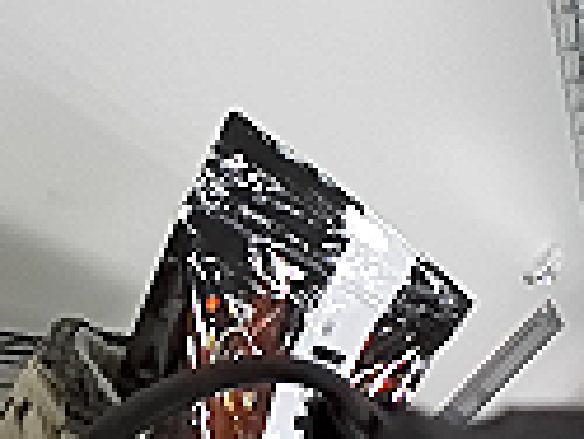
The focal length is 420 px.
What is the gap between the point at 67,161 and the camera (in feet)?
1.424

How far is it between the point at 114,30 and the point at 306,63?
0.243m

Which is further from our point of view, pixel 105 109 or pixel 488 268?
pixel 488 268

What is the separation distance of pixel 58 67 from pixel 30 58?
0.024m

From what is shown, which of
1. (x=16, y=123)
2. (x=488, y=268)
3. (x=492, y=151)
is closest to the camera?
(x=16, y=123)

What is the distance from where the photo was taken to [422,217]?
86.4cm

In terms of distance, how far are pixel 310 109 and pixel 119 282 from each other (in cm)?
35.4

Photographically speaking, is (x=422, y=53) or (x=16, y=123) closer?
(x=16, y=123)

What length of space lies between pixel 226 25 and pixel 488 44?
0.493 m

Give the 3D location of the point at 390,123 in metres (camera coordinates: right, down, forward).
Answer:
(0.156, -0.153, 0.687)

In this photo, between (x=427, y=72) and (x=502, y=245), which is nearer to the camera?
(x=427, y=72)

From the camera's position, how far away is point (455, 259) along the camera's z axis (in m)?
1.023

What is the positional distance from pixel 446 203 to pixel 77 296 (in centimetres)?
71.2

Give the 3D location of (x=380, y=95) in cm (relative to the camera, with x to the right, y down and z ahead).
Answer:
(13.4, -18.7, 64.9)

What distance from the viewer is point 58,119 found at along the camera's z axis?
409 millimetres

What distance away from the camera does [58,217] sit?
458 millimetres

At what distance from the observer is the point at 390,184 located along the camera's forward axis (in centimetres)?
75.9

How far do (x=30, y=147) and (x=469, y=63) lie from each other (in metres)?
0.675

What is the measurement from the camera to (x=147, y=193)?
512 millimetres

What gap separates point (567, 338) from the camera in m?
2.142

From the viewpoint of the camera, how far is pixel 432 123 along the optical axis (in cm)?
74.6

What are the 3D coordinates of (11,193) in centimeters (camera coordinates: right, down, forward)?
(-29.0, -2.7, 41.5)

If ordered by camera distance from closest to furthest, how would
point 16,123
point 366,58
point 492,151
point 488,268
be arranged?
1. point 16,123
2. point 366,58
3. point 492,151
4. point 488,268
